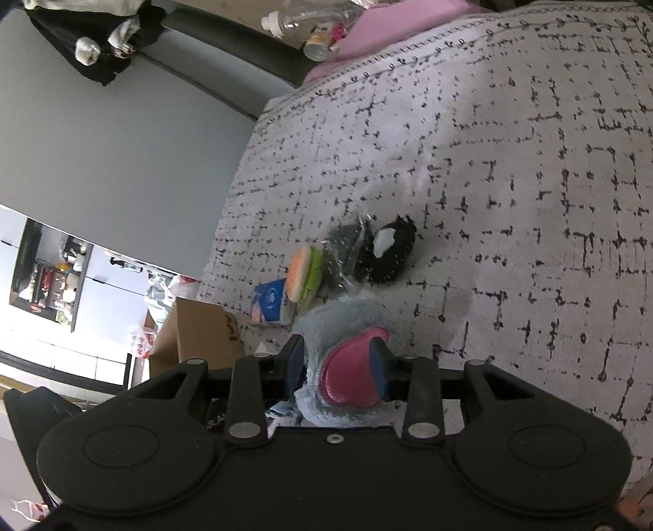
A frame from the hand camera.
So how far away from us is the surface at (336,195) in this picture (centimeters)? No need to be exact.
34 cm
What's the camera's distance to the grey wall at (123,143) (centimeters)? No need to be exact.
104 cm
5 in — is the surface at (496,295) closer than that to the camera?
no
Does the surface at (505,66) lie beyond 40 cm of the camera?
no
